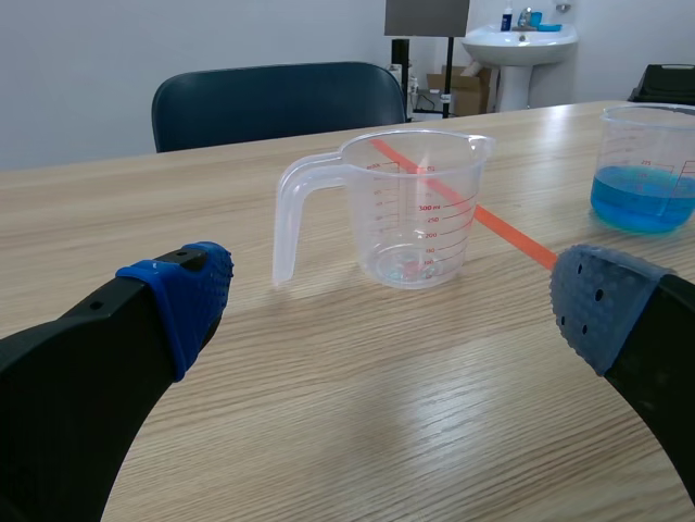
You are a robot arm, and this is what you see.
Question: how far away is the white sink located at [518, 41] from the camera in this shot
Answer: 171.2 cm

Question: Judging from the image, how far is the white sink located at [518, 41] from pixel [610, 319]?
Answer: 196.7 cm

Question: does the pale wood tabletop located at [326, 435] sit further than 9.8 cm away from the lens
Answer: yes

